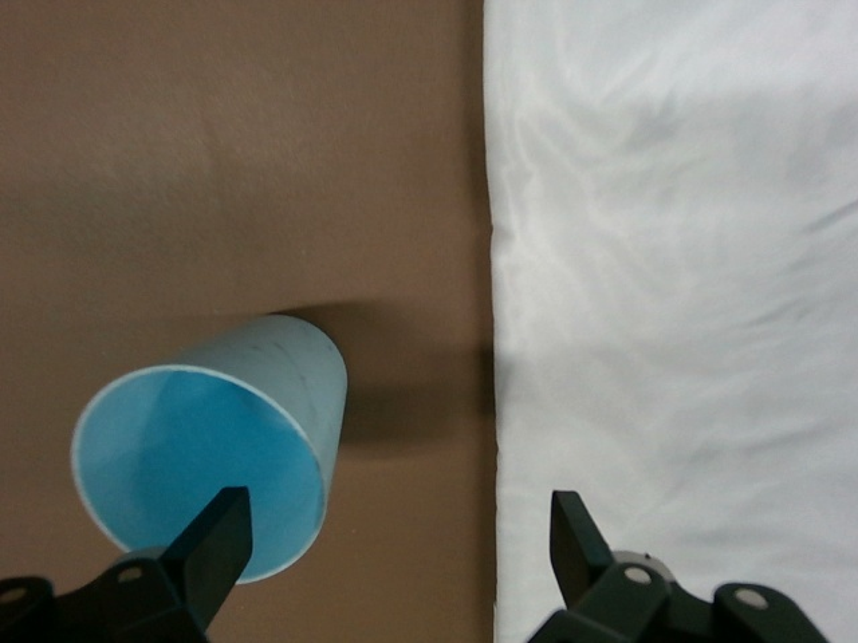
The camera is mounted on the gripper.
Query: Robot, how far forward along the gripper's axis is the cup at [215, 448] from your fingertips? Use a full sentence.
Result: In the pointing direction, the distance still to close between the jaws and the cup at [215, 448] is 3.8 centimetres.
Query: What horizontal-and-vertical displacement aligns the gripper with the cup at [215, 448]? Use a full sentence.
Result: Depth aside, aligning with the cup at [215, 448] needs a move of 7.5 centimetres to the left and 1.2 centimetres up.
